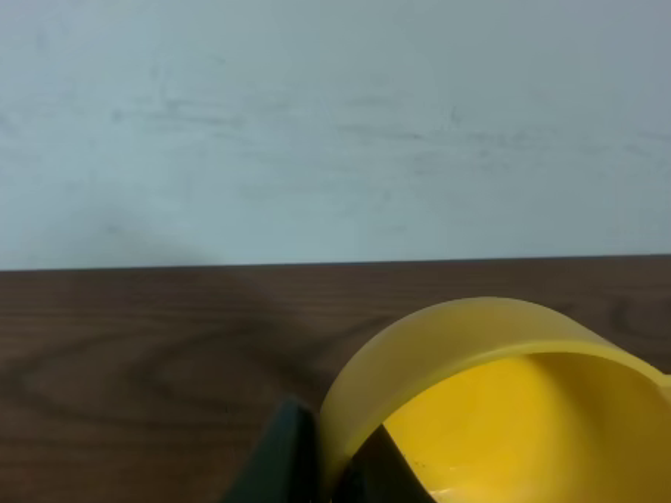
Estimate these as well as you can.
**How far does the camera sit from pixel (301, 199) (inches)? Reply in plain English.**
Pixel (301, 199) has a depth from the camera of 15.3 in.

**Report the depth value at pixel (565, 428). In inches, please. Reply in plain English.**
In camera coordinates, pixel (565, 428) has a depth of 4.4 in.

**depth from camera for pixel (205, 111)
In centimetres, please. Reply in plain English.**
Pixel (205, 111) appears at a camera distance of 31.6 cm.

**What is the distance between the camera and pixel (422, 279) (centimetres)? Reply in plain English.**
Pixel (422, 279) appears at a camera distance of 46.3 cm.

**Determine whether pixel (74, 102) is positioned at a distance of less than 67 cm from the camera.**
Yes

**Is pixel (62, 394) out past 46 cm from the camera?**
No

